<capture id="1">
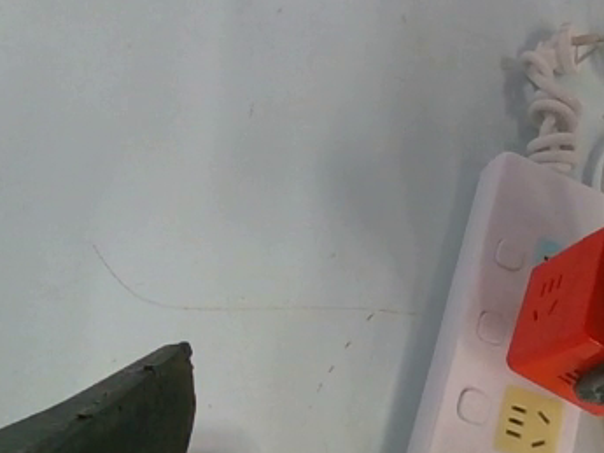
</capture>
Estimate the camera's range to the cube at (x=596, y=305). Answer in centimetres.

29.7 centimeters

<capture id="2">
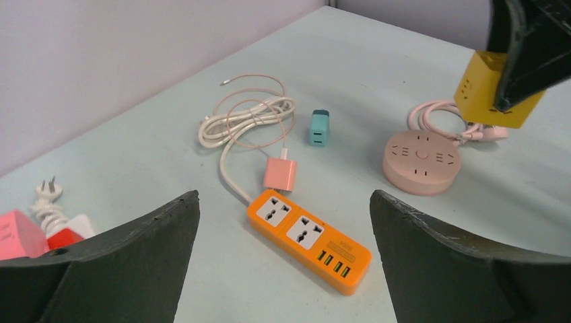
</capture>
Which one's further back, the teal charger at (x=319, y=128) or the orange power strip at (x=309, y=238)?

the teal charger

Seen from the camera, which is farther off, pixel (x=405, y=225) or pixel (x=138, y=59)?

pixel (x=138, y=59)

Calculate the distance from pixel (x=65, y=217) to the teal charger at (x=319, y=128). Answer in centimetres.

39.3 centimeters

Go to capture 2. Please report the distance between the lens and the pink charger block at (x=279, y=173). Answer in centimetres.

40.1 centimeters

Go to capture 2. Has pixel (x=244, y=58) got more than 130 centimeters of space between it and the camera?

no

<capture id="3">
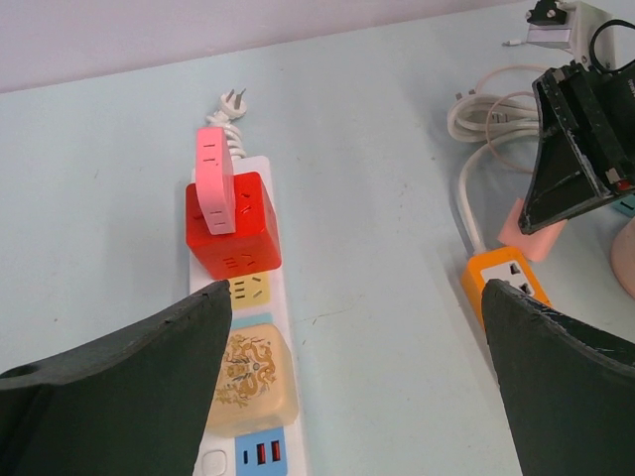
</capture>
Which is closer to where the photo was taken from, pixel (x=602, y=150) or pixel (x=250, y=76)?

pixel (x=602, y=150)

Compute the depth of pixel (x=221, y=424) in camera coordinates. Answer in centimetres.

25.4 centimeters

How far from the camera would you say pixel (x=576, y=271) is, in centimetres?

35.9 centimeters

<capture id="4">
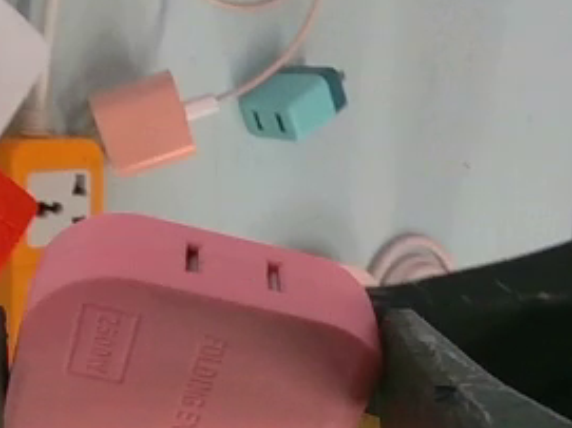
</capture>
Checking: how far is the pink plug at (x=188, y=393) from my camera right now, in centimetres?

13.8 centimeters

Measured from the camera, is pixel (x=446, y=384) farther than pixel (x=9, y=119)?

no

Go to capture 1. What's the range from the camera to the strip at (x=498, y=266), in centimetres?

38.3 centimeters

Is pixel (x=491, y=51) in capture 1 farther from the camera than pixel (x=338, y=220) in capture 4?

no

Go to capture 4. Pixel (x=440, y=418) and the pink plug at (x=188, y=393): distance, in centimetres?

4.7 centimeters

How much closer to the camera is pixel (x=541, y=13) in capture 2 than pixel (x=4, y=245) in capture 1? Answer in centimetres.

13.9 centimeters

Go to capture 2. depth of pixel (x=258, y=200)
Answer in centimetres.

37.9 centimeters

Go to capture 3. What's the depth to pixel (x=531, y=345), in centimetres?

10.0 centimeters

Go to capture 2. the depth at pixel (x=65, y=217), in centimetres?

41.2 centimeters

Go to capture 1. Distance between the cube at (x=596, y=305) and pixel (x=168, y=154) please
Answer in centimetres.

22.3 centimeters

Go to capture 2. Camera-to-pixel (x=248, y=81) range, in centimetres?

61.5 centimeters

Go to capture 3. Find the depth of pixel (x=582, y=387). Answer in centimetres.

7.6 centimeters

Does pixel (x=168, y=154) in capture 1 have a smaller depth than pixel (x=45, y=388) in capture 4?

no

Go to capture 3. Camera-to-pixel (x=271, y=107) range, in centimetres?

51.3 centimeters

